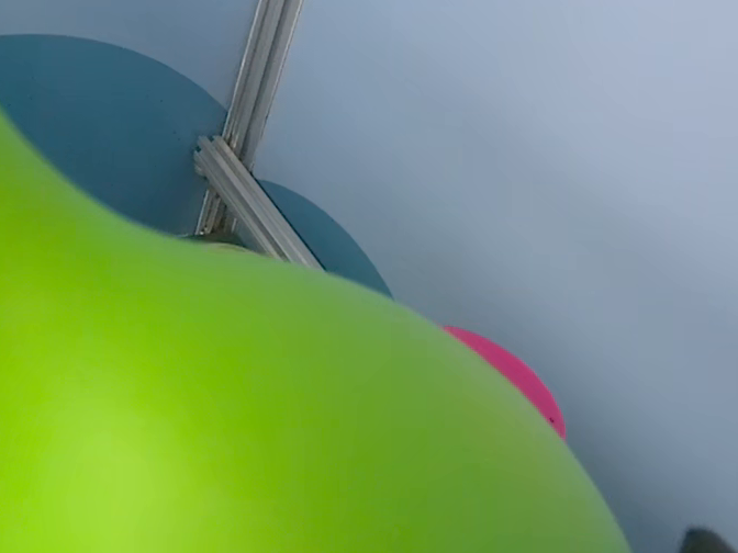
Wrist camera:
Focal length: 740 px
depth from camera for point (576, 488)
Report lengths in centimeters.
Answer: The camera is 8.4 cm from point (576, 488).
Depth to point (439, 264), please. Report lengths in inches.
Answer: Around 26.3 in.
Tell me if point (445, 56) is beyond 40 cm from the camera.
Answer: Yes
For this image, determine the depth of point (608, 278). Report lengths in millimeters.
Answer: Around 545 mm.
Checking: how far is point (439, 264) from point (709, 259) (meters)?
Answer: Looks like 0.236 m.
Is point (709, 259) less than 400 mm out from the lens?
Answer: No
